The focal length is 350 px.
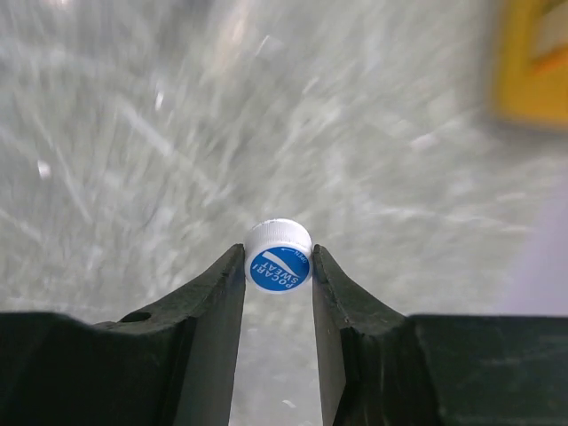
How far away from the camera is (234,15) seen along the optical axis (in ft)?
0.980

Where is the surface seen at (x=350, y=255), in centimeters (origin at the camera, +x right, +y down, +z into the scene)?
(7.2, 5.3, 42.0)

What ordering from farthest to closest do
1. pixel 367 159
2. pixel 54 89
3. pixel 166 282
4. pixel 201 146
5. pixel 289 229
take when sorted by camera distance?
1. pixel 367 159
2. pixel 166 282
3. pixel 201 146
4. pixel 54 89
5. pixel 289 229

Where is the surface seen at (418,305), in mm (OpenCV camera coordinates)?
(182, 135, 495)

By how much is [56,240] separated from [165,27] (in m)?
0.200

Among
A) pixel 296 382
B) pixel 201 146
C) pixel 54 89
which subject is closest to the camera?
pixel 54 89

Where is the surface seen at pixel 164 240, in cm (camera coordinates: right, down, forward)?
(-11.9, 2.7, 32.9)

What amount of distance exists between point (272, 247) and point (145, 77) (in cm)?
22.8

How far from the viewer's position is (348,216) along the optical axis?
403 millimetres

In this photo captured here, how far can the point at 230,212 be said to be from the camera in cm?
34.7

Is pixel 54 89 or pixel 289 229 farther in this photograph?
pixel 54 89

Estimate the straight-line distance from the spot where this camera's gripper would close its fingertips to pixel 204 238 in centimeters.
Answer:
21.0

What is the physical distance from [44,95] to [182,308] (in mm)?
267

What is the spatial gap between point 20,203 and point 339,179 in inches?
11.51

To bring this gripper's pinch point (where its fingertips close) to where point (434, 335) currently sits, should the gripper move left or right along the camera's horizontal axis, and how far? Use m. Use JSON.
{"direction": "right", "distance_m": 0.019}

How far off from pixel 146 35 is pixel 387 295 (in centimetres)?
39.8

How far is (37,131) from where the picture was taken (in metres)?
0.267

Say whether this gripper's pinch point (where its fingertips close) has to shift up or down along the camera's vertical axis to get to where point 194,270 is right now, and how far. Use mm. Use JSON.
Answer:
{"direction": "down", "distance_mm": 41}

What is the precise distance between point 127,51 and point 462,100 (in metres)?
0.371

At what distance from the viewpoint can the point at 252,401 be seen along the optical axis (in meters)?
0.425

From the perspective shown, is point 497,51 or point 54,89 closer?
point 54,89

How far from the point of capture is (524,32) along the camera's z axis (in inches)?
14.52

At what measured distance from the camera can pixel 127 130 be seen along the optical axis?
0.956 ft

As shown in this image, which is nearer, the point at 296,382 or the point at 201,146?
the point at 201,146

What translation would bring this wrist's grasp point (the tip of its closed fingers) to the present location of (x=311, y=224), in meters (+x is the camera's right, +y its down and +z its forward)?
(0.028, -0.003, 0.238)

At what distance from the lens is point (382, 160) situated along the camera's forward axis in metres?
0.400

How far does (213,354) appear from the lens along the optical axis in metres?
0.083
